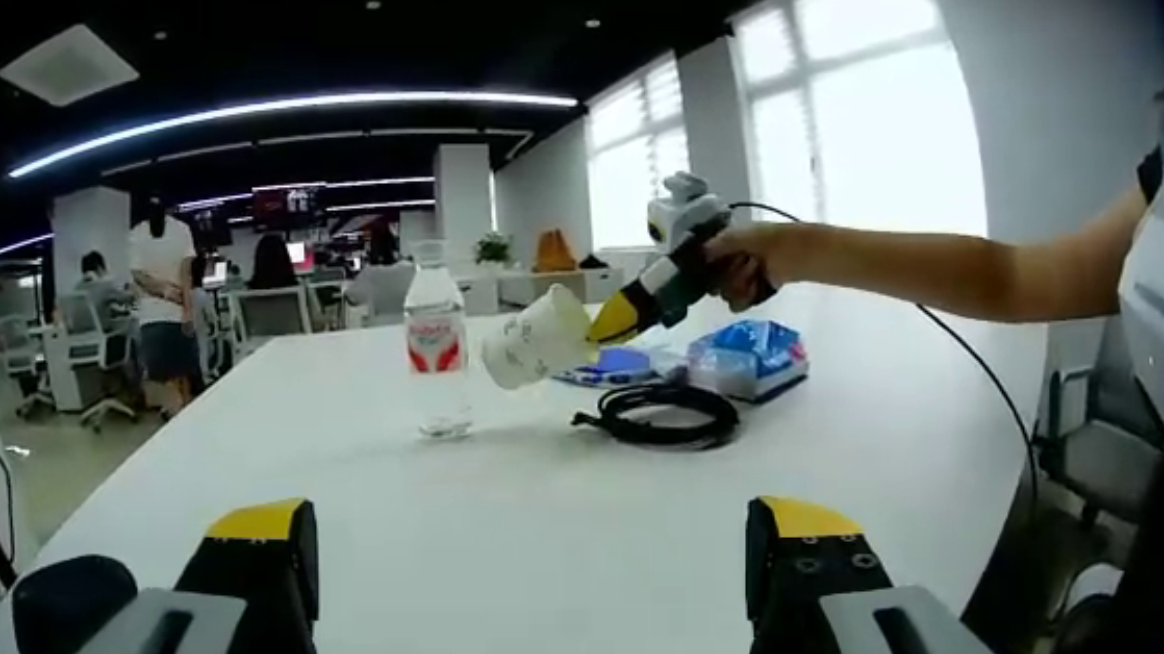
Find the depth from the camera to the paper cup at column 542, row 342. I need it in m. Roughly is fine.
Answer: 0.4
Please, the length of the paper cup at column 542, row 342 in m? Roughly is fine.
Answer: 0.1
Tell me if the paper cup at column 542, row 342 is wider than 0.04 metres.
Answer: Yes
